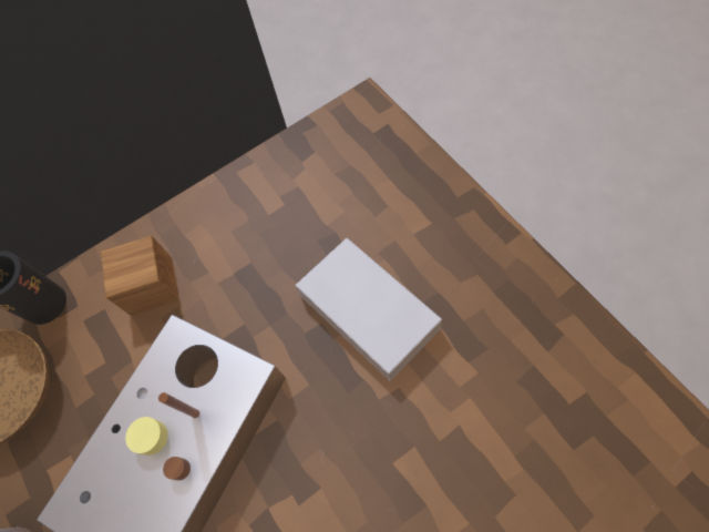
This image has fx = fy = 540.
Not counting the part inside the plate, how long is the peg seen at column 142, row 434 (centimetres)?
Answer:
Approx. 1.2 centimeters.
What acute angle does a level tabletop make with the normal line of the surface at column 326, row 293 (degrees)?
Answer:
Approx. 90 degrees.
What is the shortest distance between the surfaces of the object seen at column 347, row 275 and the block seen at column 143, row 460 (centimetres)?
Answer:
Approx. 5.1 centimeters.
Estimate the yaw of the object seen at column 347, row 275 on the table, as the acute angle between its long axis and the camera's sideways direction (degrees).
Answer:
Approx. 45 degrees.
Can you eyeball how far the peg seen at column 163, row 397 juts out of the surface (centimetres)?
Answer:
Approx. 5.2 centimeters.
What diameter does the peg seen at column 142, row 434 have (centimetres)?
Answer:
Approx. 2.2 centimeters.
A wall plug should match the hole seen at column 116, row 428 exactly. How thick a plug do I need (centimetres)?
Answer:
Approx. 0.6 centimeters.
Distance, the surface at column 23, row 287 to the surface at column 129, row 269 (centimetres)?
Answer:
Approx. 7.4 centimeters.
